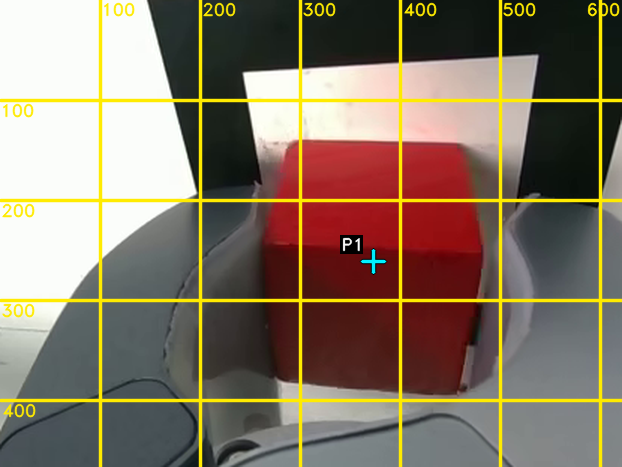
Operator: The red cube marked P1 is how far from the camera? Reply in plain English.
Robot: Close to 10.8 centimetres.
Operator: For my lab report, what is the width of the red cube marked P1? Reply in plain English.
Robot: About 4.0 centimetres.
